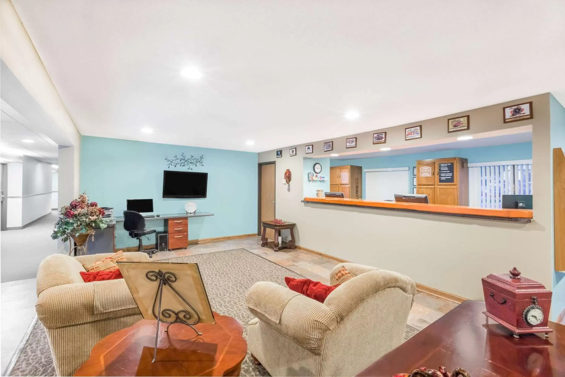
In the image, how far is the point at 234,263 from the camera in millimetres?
4695

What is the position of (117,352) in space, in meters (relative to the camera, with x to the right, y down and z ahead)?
(-0.72, 0.72, 1.12)

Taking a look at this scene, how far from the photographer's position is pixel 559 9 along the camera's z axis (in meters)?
1.41

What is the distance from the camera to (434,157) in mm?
6418

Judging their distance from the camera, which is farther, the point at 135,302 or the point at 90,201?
the point at 90,201

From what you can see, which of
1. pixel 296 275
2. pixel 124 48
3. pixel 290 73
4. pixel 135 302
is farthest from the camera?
pixel 296 275

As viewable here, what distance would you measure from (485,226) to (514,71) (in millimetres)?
1763

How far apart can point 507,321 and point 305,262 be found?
3944 mm

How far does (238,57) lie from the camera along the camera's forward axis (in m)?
1.96

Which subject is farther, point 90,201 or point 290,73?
point 90,201

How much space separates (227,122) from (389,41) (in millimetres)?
2655

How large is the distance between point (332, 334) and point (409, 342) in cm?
53

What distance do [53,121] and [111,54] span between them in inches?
53.0

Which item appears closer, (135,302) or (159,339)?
(159,339)

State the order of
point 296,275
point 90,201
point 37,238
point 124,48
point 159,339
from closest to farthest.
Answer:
point 159,339
point 124,48
point 296,275
point 90,201
point 37,238

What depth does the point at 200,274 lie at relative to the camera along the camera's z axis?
3.43 ft

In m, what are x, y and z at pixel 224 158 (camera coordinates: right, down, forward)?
(-1.54, -0.80, 6.76)

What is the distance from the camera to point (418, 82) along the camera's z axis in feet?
7.80

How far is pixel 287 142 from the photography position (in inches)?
219

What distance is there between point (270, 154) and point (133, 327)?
5731mm

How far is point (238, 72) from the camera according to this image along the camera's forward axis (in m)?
2.21

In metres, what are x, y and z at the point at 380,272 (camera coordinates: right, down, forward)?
(0.62, 0.53, 1.62)

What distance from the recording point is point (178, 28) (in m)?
1.61
